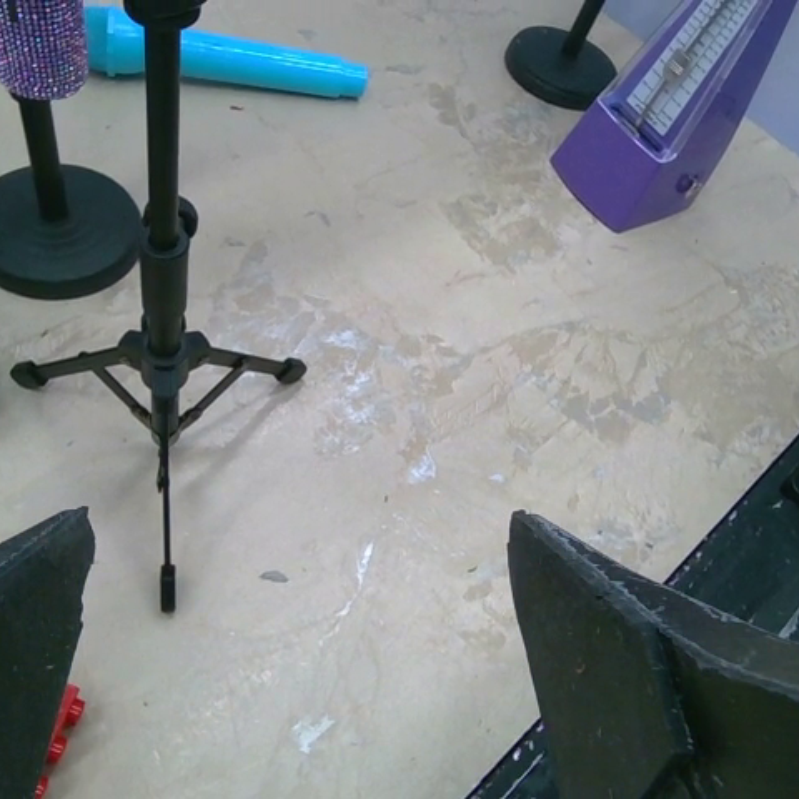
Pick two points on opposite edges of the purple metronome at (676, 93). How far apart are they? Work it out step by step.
Actual size ≈ 10.2 cm
Opposite edges: (633, 59), (732, 138)
Size in pixels = √((732 - 633)² + (138 - 59)²) = 127 px
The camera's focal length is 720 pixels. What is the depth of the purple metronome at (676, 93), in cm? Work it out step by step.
Depth = focal length × actual size / size in pixels = 720 × 10.2 / 127 = 57.8 cm
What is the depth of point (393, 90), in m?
0.625
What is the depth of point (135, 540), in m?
0.376
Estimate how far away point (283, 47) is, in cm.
57.6
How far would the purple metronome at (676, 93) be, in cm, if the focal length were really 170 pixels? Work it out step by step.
Depth = focal length × actual size / size in pixels = 170 × 10.2 / 127 = 13.7 cm
